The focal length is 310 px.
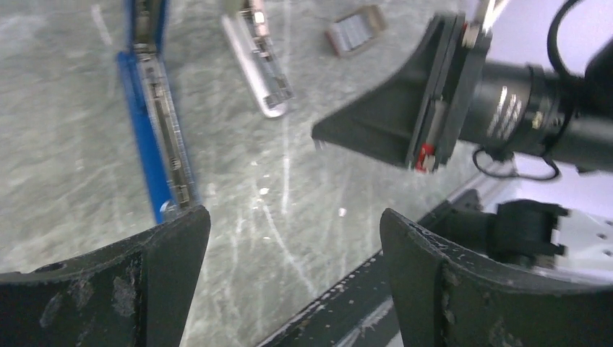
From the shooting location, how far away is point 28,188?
0.678 feet

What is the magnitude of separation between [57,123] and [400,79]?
239 mm

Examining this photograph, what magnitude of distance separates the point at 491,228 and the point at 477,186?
159mm

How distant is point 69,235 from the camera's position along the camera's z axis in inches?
8.59

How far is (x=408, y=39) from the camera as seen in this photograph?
466 millimetres

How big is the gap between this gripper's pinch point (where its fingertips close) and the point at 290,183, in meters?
0.181

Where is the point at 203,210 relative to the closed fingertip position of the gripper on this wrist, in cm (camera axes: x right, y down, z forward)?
(-4.0, -0.2, -0.8)

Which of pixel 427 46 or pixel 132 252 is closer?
pixel 132 252

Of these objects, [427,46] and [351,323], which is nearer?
[427,46]

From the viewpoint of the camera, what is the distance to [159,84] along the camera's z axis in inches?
9.10

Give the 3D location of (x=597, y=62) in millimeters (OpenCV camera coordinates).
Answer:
(156, -61, 166)

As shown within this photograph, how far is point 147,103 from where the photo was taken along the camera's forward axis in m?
0.227

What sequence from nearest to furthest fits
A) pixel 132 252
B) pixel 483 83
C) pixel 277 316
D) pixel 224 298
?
pixel 132 252, pixel 483 83, pixel 224 298, pixel 277 316

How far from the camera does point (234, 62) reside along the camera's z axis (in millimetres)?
298

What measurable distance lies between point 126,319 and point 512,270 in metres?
0.100

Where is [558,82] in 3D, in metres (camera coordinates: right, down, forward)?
(0.153, -0.056, 0.187)

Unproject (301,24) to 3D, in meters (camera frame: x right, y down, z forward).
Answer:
(-0.004, -0.169, 0.348)

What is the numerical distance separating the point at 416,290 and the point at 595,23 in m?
0.648

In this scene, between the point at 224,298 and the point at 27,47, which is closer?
the point at 27,47

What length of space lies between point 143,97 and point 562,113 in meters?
0.277

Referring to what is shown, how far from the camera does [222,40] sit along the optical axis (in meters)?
0.292

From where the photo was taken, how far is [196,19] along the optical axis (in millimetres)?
279

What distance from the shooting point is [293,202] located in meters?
0.330

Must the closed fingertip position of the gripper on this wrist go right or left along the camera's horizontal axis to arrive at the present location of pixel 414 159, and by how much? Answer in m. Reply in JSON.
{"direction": "right", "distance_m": 0.081}

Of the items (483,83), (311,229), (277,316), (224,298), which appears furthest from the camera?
(311,229)

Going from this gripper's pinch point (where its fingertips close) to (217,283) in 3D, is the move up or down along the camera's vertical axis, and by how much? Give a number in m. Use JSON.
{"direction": "down", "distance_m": 0.080}

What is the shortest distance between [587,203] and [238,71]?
69.0 centimetres
